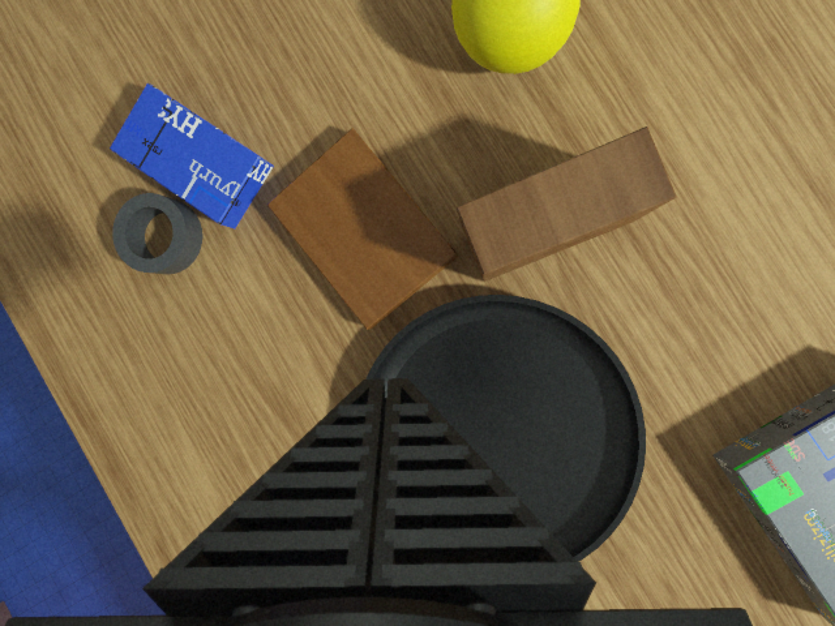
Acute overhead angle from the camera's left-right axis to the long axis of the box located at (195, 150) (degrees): 34
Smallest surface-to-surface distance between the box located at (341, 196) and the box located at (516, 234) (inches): 0.3
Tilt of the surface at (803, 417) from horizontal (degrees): 90
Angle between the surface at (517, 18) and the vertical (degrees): 52
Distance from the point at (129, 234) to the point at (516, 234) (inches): 9.6
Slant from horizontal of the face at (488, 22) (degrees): 49
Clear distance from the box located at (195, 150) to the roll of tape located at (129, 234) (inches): 0.2
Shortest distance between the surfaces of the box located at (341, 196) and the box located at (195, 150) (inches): 0.6
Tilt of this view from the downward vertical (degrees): 8
